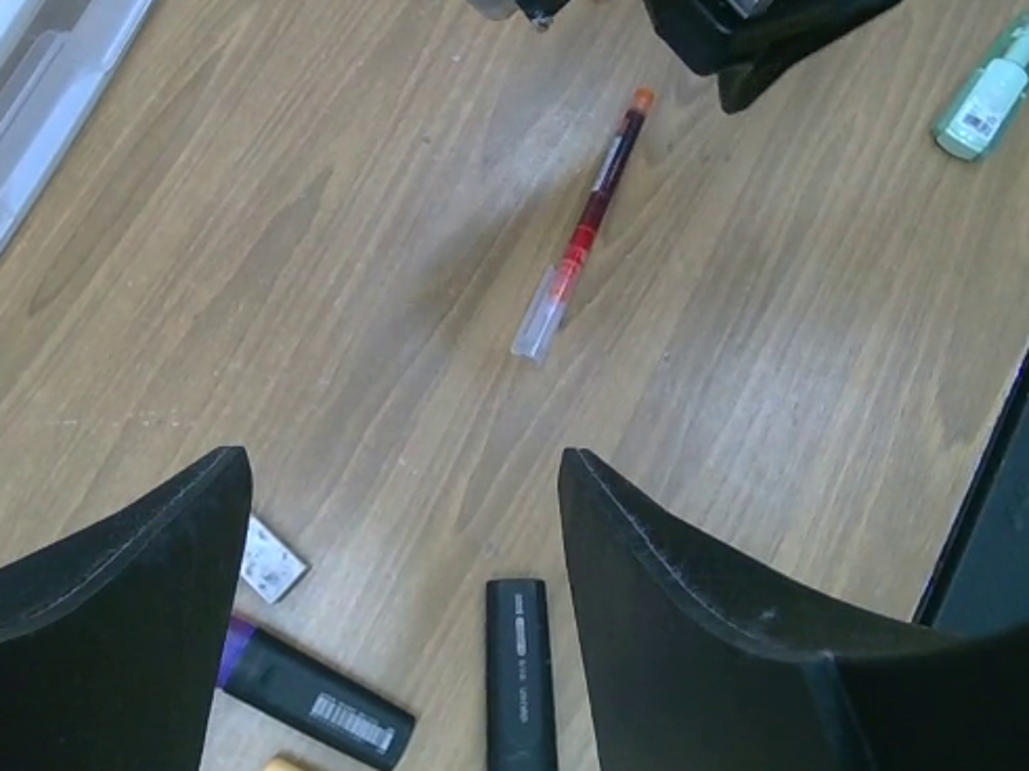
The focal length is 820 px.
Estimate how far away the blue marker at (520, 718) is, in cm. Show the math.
Real span: about 2.5 cm
Opposite edges: (489, 720), (554, 717)
Span in the image = sqrt((554 - 489)^2 + (720 - 717)^2) = 65 px
Distance from the camera = focal length * real span / span in the image = 820 * 2.5 / 65 = 31.5 cm
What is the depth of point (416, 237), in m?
0.376
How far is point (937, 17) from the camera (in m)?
0.399
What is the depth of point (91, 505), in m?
0.350
